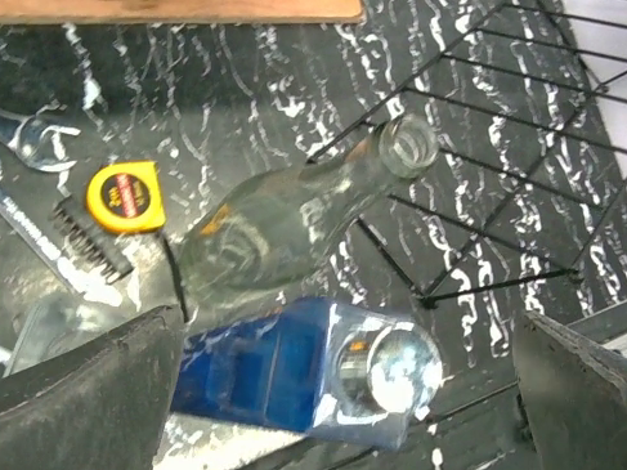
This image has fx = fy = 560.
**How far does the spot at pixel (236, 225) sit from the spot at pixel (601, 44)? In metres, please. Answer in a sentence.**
The spot at pixel (236, 225) lies at a distance from the spot at pixel (601, 44) of about 0.746 m.

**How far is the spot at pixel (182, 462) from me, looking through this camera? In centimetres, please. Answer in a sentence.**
From the lens, the spot at pixel (182, 462) is about 45.7 cm away.

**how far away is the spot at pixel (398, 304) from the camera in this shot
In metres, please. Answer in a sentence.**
The z-distance from the camera to the spot at pixel (398, 304) is 0.585 m.

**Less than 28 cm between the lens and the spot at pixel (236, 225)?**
no

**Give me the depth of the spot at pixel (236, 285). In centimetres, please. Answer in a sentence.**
The range from the camera to the spot at pixel (236, 285) is 41.5 cm.

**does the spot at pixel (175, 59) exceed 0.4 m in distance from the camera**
yes

